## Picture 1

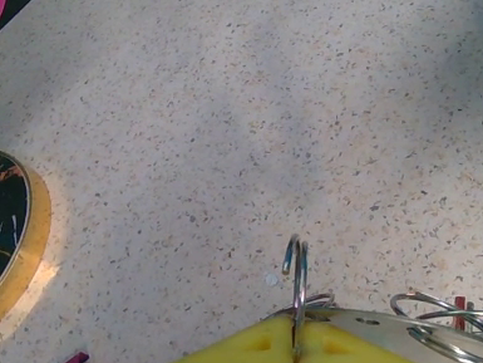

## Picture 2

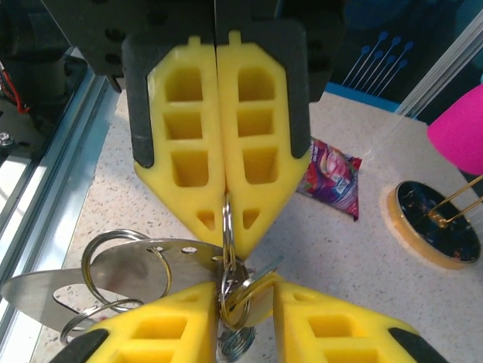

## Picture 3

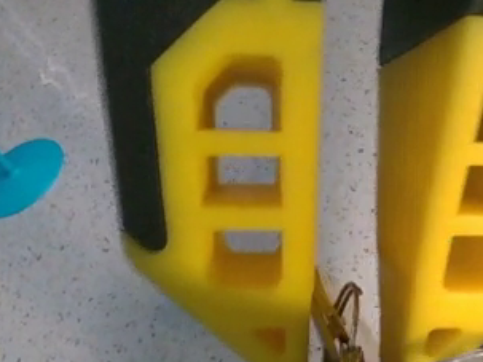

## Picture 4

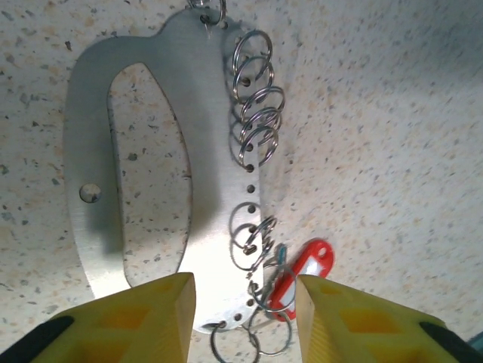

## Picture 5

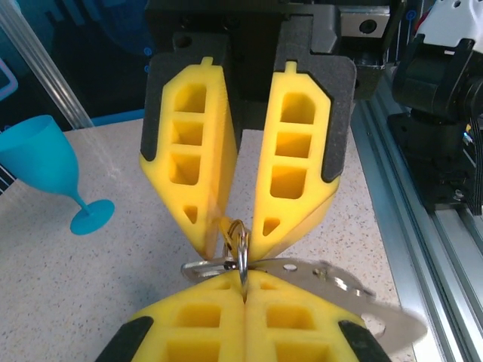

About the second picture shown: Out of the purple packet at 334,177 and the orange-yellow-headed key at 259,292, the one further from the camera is the purple packet.
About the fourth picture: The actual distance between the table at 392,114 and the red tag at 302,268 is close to 10.5 centimeters.
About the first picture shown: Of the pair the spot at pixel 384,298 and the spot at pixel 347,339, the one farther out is the spot at pixel 384,298.
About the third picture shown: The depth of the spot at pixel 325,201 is 36.1 centimeters.
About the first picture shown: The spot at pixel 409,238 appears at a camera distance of 26.3 centimeters.
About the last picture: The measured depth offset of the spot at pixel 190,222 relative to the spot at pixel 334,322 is 3.1 centimeters.
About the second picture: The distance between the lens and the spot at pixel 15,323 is 23.2 centimeters.
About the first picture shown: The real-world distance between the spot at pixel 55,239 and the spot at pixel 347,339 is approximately 31.9 centimeters.
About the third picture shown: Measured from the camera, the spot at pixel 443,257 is 8.4 centimeters away.
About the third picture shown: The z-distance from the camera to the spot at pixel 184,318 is 35.4 centimeters.
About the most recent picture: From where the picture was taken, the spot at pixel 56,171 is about 38.7 centimeters away.
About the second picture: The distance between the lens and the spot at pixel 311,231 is 39.4 centimeters.
